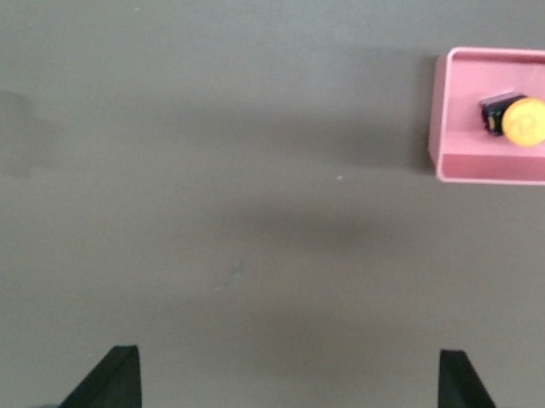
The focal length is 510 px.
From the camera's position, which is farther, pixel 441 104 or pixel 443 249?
pixel 443 249

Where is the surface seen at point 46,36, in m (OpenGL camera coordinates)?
(-0.201, 0.151, -0.468)

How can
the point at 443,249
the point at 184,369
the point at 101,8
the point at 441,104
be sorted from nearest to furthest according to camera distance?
the point at 441,104 → the point at 101,8 → the point at 443,249 → the point at 184,369

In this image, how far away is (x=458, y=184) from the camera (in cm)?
48.0

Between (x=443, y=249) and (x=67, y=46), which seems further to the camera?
(x=443, y=249)

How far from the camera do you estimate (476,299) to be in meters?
0.516

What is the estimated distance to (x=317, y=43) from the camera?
450 mm

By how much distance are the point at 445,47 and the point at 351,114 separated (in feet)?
0.345

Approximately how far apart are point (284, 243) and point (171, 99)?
175 mm

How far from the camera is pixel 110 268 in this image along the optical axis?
53.4 cm

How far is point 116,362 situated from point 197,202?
36.6cm

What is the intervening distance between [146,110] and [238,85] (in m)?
0.089

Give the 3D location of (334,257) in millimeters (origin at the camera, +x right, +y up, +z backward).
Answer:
(63, -54, -513)

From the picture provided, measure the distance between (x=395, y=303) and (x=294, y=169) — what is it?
0.177 meters

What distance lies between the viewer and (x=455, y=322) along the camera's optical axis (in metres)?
0.525

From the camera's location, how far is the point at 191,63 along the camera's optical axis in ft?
1.524

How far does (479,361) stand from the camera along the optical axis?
21.15 inches

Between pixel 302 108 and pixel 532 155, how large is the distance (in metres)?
0.227

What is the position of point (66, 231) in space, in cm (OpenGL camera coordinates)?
(-20.2, -2.6, -52.5)

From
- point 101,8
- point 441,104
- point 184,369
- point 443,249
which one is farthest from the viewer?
point 184,369

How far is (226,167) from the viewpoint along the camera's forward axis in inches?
19.38

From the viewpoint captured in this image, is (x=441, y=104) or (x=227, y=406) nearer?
(x=441, y=104)

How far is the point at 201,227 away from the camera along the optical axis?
51.3 cm
